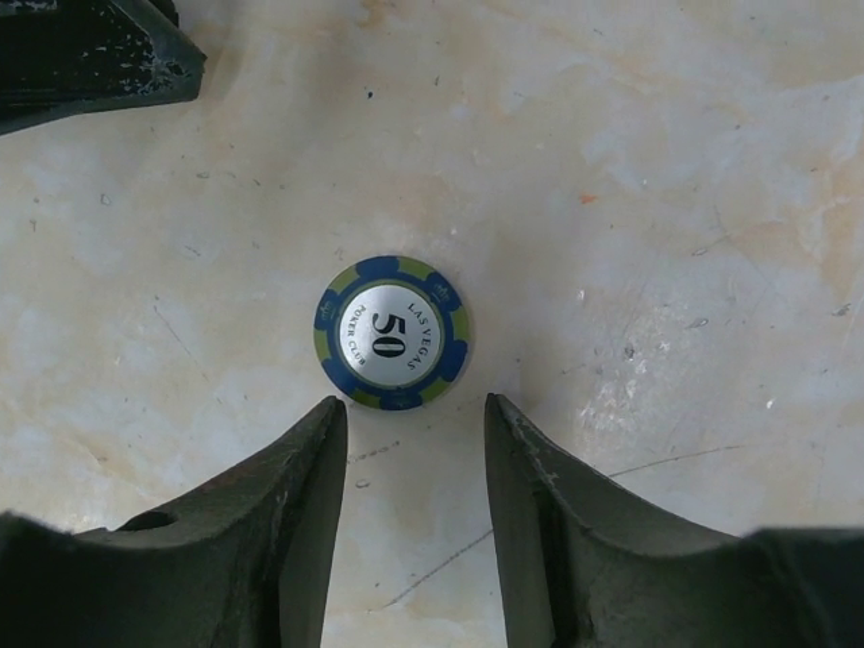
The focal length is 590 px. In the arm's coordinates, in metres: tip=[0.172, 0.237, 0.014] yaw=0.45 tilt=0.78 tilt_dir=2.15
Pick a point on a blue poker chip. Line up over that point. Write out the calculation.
Blue poker chip: at (393, 323)
Where the gripper would land: (417, 405)
Error right in the image ≈ -0.005 m
Error up in the image ≈ 0.021 m
Image right, in the arm's axes = (cos(yaw), sin(yaw)) = (cos(0.45), sin(0.45)) = (0.900, 0.435)
Image up, in the arm's axes = (-sin(yaw), cos(yaw)) = (-0.435, 0.900)
Move = error right * image right + error up * image up = -0.005 * (0.900, 0.435) + 0.021 * (-0.435, 0.900) = (-0.014, 0.017) m
Target = tip + move = (0.172, 0.237) + (-0.014, 0.017) = (0.158, 0.254) m
Length of the move = sqrt((-0.014)^2 + 0.017^2) = 0.022 m
Lined up to begin with (within 0.02 m)? 0.022 >= 0.02, so no
